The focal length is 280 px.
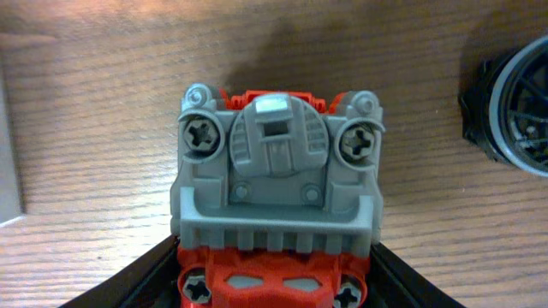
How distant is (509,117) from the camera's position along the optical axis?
0.325ft

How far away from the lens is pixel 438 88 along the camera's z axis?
12.1 centimetres

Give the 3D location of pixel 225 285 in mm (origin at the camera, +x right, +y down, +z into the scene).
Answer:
(-11, 32, 66)

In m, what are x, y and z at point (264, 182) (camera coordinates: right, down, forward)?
(-0.002, 0.008, 0.073)

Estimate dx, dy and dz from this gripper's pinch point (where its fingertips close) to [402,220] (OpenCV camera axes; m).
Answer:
(0.062, -0.003, 0.035)

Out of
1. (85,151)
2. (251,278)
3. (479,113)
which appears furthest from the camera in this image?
(85,151)

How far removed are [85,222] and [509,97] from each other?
0.633 ft

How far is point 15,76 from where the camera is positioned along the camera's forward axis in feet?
0.429

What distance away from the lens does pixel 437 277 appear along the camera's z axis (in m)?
0.133

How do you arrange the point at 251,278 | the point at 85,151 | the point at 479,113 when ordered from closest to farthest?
the point at 251,278 → the point at 479,113 → the point at 85,151

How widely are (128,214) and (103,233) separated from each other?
0.018m

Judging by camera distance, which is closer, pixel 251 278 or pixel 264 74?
pixel 251 278

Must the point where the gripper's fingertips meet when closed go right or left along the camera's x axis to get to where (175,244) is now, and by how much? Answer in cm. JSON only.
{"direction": "left", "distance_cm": 2.9}

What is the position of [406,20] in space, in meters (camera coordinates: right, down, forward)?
(0.057, -0.056, 0.117)

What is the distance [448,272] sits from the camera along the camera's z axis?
0.434 ft

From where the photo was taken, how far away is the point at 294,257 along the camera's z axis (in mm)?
72

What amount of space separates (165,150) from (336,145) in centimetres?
9.1

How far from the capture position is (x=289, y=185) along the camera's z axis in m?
0.073

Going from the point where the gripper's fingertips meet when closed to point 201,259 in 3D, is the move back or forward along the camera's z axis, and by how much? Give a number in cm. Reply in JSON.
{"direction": "back", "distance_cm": 2.1}

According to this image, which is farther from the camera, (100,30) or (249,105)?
(100,30)

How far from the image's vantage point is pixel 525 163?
0.332 feet

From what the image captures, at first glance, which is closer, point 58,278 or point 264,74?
point 264,74

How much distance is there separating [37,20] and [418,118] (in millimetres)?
179

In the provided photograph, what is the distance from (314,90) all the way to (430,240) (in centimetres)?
9.0

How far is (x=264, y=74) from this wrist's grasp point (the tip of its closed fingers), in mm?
76

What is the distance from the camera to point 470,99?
0.115 meters

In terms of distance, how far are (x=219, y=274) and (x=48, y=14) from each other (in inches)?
5.57
